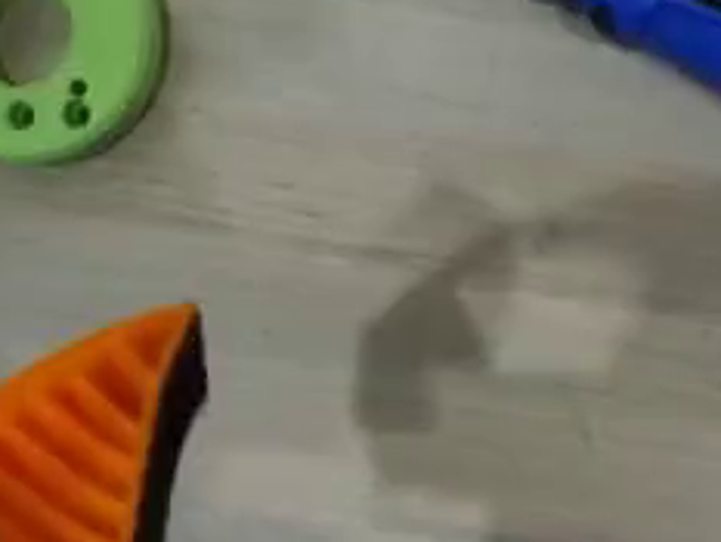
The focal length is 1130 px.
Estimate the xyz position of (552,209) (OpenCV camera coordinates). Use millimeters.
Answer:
(68, -22, 397)

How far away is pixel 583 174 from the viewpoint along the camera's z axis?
396 mm

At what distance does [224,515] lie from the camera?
41.5cm

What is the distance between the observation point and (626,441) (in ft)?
1.30

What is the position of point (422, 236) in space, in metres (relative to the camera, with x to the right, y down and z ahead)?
(0.022, -0.012, 0.403)

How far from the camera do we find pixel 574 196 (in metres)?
0.40

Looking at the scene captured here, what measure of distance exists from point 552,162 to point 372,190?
0.212 feet

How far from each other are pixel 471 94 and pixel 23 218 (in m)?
0.17

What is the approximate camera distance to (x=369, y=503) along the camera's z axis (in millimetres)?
408

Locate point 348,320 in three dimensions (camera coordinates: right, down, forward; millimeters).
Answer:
(-4, 18, 408)

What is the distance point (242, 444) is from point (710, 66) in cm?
20.9

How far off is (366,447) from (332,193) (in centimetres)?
9.2

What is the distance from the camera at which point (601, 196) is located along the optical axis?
395mm

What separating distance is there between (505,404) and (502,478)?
0.03m

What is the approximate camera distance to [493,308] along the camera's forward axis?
1.315ft

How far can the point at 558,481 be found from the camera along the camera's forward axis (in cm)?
40.0

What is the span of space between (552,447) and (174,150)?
17.2cm

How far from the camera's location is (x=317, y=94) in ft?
1.33
